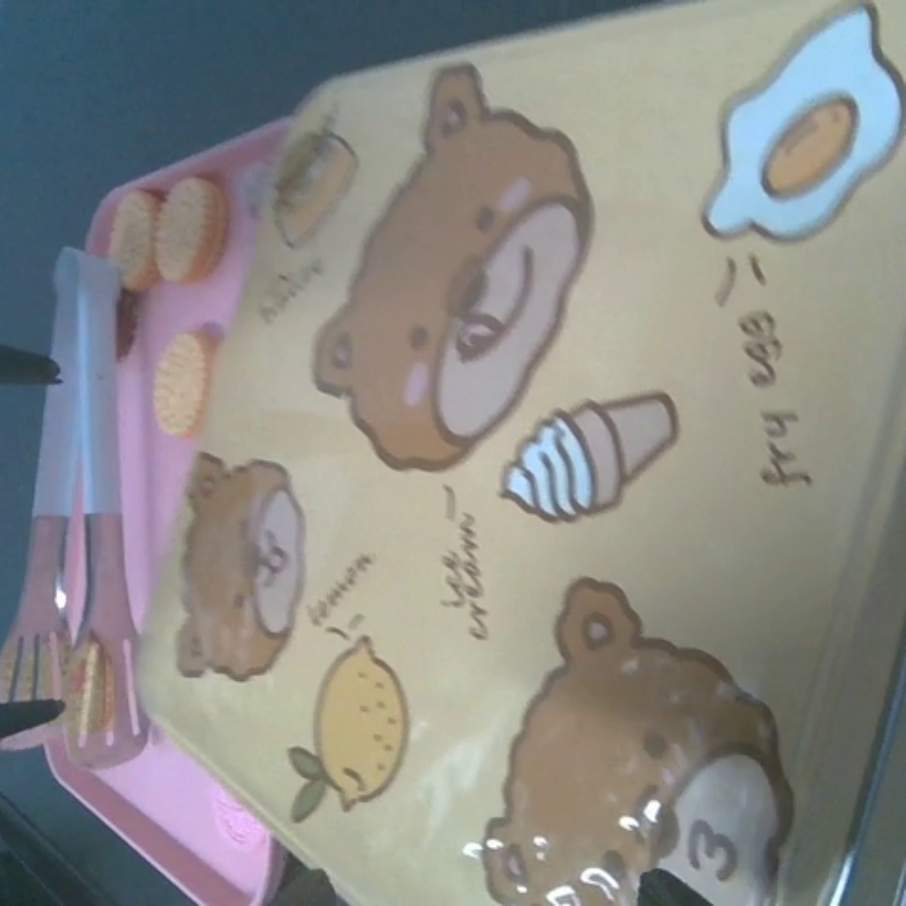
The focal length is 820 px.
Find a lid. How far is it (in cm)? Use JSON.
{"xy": [523, 633], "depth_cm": 15.0}
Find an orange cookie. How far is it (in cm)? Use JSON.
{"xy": [189, 240], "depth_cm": 35.7}
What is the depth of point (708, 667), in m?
0.123
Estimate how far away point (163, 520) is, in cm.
37.3
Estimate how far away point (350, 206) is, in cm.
20.4
